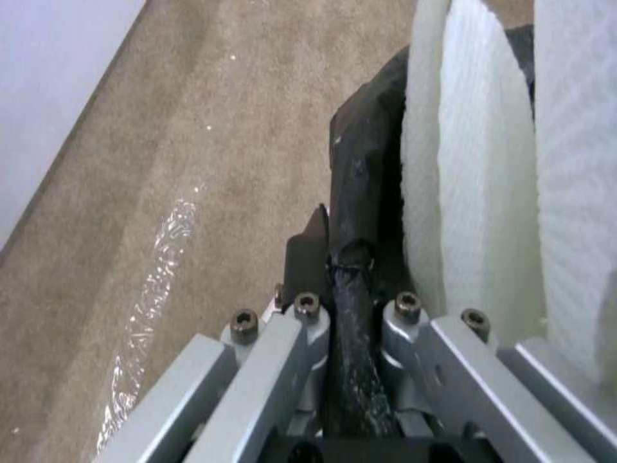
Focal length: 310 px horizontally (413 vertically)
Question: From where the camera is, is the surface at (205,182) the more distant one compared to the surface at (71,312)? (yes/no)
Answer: yes

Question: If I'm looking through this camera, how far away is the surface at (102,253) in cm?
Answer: 48.9 centimetres

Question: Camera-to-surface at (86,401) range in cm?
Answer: 41.8 centimetres

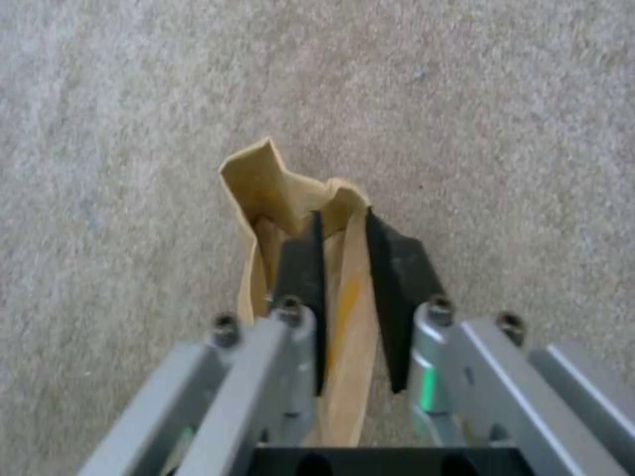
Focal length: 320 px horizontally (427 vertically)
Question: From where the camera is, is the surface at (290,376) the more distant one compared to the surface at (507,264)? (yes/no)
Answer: no

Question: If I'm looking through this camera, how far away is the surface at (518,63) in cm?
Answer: 20.0 centimetres

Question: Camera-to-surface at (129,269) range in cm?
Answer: 26.1 centimetres

